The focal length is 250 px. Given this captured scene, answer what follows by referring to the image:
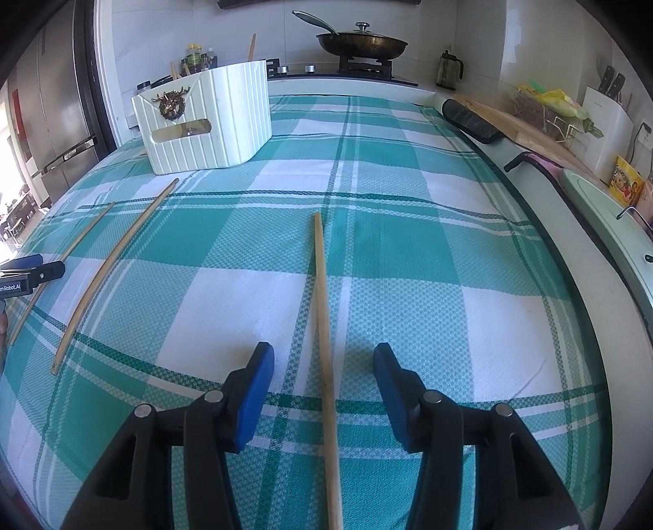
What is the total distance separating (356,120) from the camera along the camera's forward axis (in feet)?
1.265

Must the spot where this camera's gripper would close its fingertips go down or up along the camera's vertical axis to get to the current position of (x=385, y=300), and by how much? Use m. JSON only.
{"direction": "up", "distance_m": 0.025}

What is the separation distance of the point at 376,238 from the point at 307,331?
88mm

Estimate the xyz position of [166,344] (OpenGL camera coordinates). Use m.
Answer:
(-0.093, -0.037, -0.125)

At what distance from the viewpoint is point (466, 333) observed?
0.128m

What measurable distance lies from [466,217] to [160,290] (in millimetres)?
258

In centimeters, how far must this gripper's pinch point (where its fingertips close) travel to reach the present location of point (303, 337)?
1.3

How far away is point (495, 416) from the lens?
0.196 ft

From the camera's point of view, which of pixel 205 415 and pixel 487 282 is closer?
pixel 205 415

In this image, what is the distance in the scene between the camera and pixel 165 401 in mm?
103

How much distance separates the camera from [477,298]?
0.468 feet

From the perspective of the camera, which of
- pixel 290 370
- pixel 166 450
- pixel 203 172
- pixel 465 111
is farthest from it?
pixel 465 111

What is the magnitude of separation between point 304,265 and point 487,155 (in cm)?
34.2

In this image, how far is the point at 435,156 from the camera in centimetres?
28.4

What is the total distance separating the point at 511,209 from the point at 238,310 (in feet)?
0.922

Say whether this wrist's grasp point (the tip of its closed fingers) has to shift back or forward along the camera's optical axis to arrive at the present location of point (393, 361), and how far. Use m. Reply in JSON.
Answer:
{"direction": "back", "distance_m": 0.031}

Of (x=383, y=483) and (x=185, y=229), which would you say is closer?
(x=383, y=483)

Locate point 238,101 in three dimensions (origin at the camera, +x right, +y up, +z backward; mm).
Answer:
(-90, 195, -207)

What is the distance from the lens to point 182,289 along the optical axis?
0.150 metres

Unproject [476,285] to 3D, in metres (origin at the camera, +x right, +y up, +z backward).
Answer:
(0.106, -0.003, -0.149)

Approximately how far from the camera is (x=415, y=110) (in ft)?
1.560

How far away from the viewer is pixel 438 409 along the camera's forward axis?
6.7cm

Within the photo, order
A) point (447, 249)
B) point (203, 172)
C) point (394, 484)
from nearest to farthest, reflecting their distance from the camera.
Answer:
point (394, 484) < point (447, 249) < point (203, 172)

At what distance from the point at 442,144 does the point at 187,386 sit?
0.434 m

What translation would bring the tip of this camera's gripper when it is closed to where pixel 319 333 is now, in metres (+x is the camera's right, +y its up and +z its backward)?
(-0.003, 0.009, -0.003)
